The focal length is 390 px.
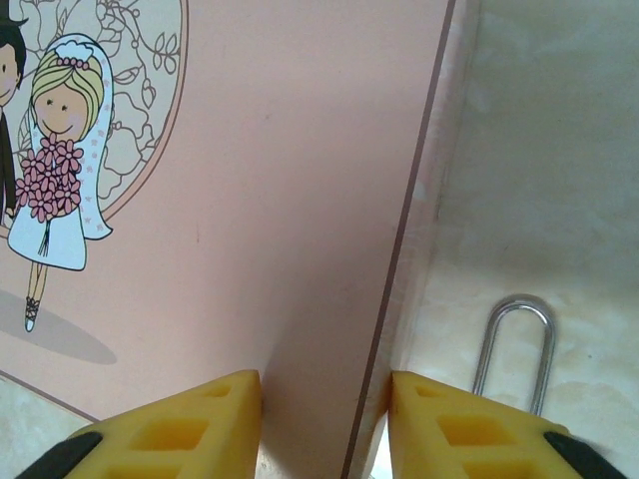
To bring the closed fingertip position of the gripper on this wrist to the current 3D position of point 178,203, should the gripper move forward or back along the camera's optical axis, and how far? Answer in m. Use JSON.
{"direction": "forward", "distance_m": 0.019}

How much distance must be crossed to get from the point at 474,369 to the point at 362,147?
111 millimetres

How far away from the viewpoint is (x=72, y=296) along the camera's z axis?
128 mm

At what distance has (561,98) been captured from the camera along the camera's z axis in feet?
0.48

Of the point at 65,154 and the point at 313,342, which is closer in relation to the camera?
the point at 313,342

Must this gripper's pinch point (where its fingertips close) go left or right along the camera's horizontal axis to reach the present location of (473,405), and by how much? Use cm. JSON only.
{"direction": "right", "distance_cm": 2.8}

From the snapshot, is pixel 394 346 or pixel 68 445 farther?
pixel 394 346

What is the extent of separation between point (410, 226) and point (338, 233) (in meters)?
0.02

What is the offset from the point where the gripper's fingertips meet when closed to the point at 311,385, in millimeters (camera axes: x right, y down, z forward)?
(-3, 0, 5)

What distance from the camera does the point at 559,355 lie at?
0.15 m

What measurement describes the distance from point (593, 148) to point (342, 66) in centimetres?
10.9

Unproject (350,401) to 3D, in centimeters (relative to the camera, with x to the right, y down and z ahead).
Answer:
(0.7, 3.8, 9.4)

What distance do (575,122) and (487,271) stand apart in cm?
6.5

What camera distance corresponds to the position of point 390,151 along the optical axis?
0.304 ft

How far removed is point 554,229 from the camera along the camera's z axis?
0.487 feet

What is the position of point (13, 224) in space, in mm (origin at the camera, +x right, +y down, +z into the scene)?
(-108, -7, 137)

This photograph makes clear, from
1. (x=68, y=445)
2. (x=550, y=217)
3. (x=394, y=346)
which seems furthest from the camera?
(x=550, y=217)

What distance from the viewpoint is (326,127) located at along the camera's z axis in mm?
96

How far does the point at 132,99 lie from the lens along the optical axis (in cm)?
11.7

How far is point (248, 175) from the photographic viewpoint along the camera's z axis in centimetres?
10.4

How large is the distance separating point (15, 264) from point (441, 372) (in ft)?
0.55

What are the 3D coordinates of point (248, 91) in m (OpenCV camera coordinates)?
(-0.019, -0.040, 0.103)

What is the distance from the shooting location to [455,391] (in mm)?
78

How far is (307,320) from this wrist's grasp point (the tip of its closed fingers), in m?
0.02

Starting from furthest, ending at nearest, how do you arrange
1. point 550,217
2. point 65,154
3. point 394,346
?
1. point 550,217
2. point 65,154
3. point 394,346

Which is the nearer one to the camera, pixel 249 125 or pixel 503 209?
pixel 249 125
